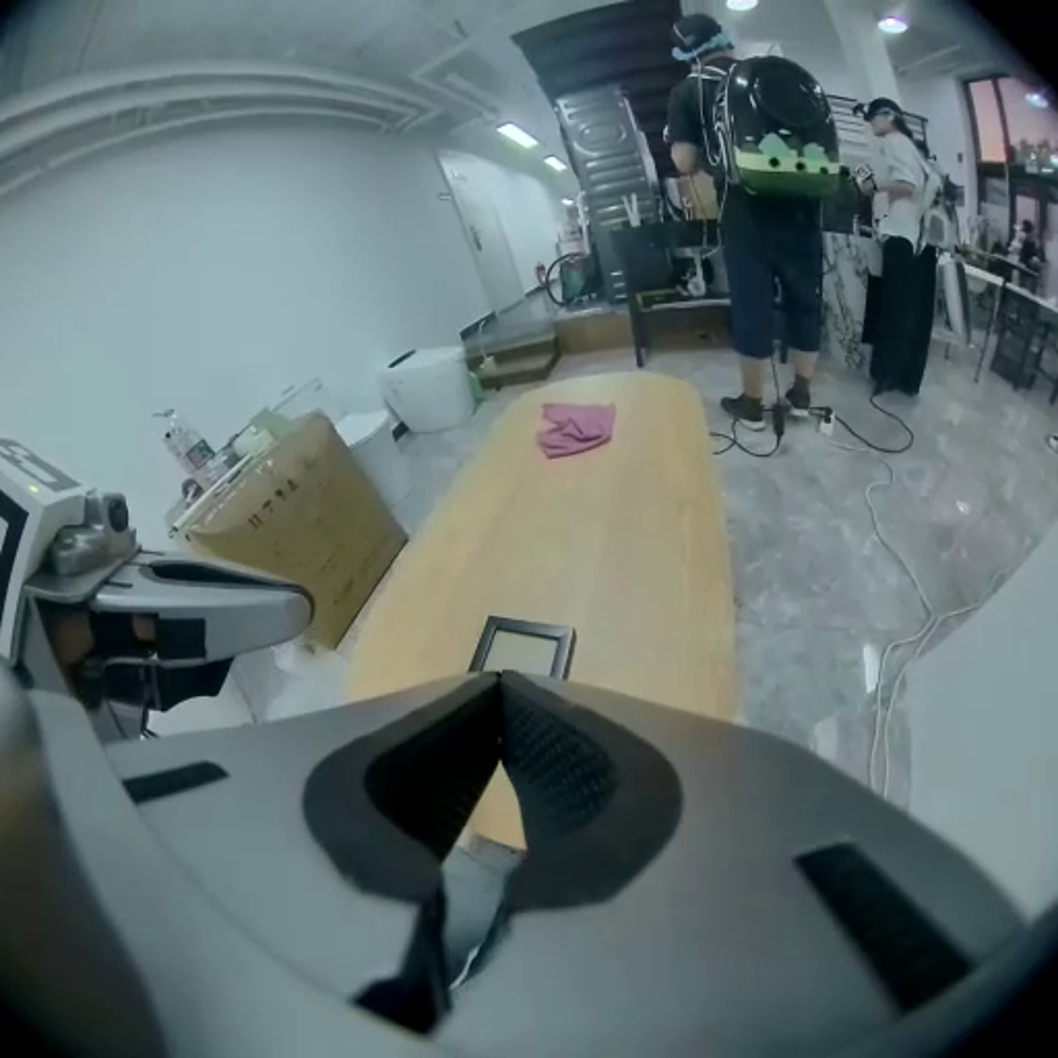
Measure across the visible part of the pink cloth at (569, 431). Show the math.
Physical size ≈ 13.6 cm
Edge pixels: (544, 430), (610, 433)
Size in pixels = sqrt((610 - 544)^2 + (433 - 430)^2) = 66 px
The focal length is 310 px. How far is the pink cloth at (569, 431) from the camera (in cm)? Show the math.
Distance = focal length * physical size / size in pixels = 310 * 13.6 / 66 = 63.9 cm
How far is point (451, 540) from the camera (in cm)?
52.8
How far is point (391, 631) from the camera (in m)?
0.433
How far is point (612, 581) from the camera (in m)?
0.375
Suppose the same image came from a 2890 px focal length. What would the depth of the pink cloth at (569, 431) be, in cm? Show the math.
Distance = focal length * physical size / size in pixels = 2890 * 13.6 / 66 = 595.5 cm
